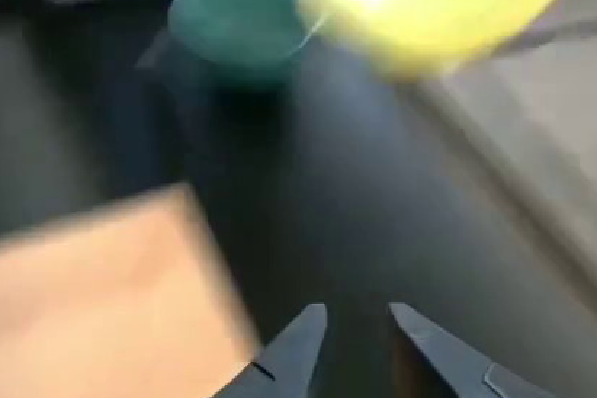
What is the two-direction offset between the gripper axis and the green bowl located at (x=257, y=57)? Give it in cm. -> left 7.7 cm, up 6.9 cm
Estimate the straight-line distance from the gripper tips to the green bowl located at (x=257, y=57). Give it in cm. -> ~42.6 cm
